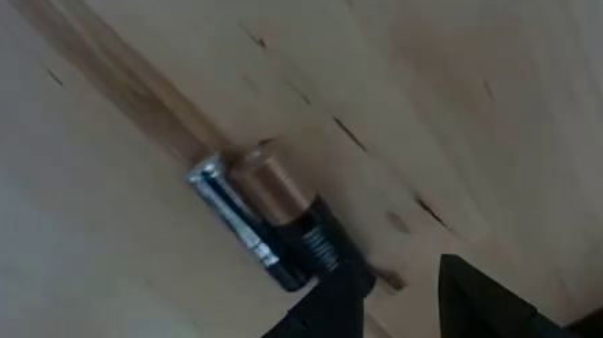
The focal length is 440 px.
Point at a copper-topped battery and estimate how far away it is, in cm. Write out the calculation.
Pixel: (280, 194)
Endpoints: (246, 153), (298, 216)
Apparent size = √((298 − 246)² + (216 − 153)²) = 82 px
Real size ≈ 2.0 cm
Depth = focal length × real size ÷ apparent size = 440 × 2.0 ÷ 82 = 10.7 cm
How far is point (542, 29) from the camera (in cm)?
10.0
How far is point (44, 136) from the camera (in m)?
0.101
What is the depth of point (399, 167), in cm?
11.4
